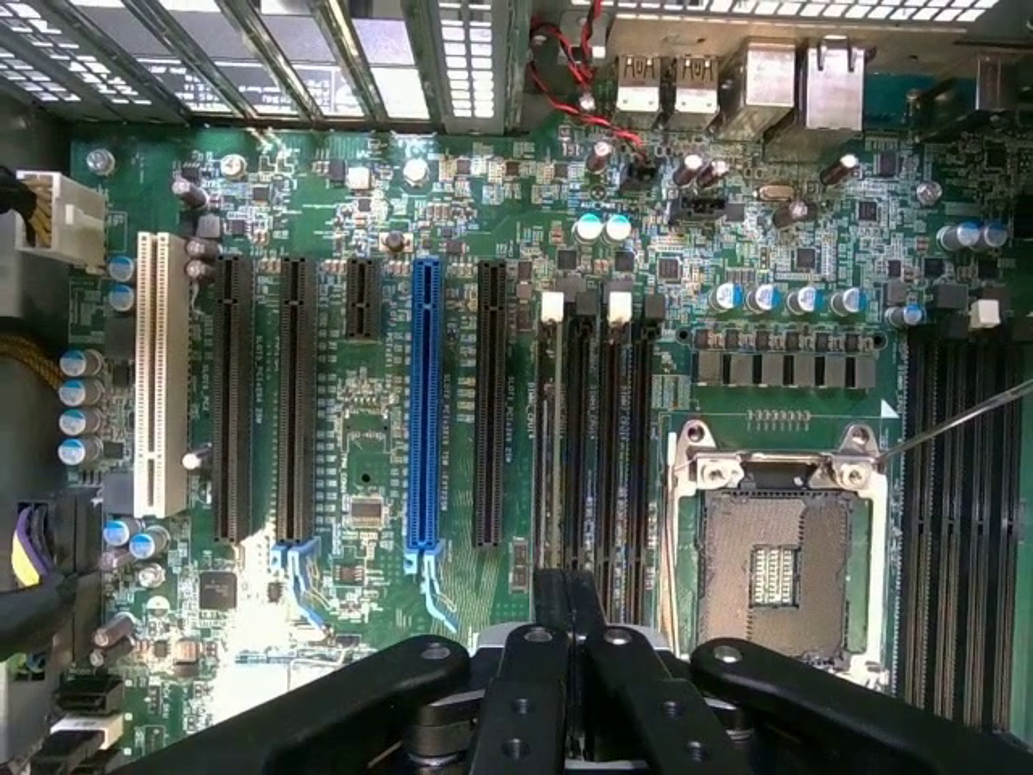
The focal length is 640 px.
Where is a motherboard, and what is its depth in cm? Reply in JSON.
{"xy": [414, 372], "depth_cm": 20.0}
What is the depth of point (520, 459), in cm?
20.8
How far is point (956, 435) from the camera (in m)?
0.211
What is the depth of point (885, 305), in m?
0.211
